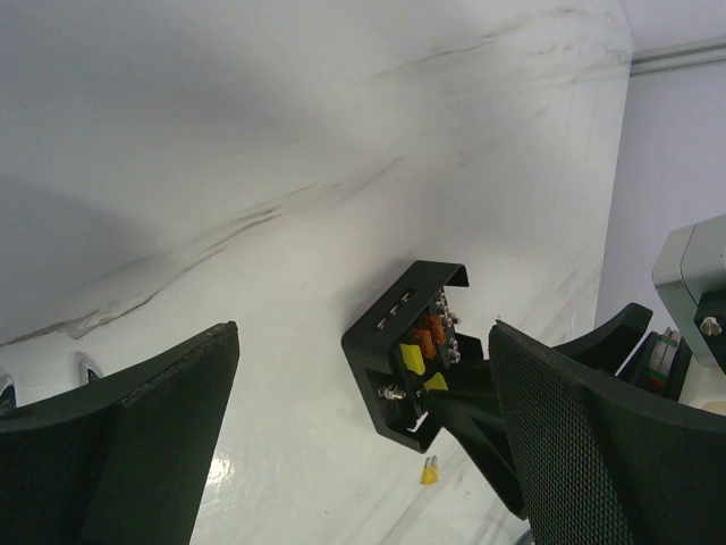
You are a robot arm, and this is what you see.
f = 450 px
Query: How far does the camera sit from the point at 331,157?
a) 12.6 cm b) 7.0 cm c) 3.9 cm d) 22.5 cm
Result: d
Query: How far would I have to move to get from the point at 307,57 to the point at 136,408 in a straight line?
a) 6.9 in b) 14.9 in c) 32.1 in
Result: a
